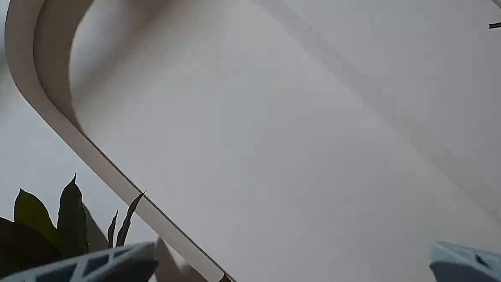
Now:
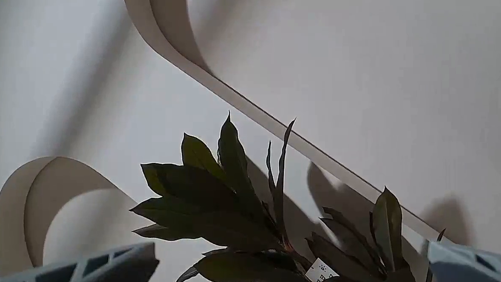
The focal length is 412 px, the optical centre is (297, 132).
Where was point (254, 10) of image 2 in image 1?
[135, 75]
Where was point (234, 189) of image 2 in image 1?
[65, 255]
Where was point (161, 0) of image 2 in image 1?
[45, 45]
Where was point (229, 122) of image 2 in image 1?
[73, 184]
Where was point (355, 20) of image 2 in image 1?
[231, 104]
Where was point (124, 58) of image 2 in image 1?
out of view
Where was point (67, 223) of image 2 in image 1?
out of view
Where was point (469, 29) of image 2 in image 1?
[334, 131]
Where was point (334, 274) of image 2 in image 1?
out of view
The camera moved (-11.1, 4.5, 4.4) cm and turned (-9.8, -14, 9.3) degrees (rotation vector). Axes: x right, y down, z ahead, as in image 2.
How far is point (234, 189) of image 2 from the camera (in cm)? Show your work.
Match in image 1: (65, 255)
Lens distortion: too large to triangulate
Estimated depth ≈ 109.9 cm
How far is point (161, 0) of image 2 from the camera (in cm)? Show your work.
Match in image 1: (45, 45)
Lens distortion: too large to triangulate
Estimated depth ≈ 156.3 cm
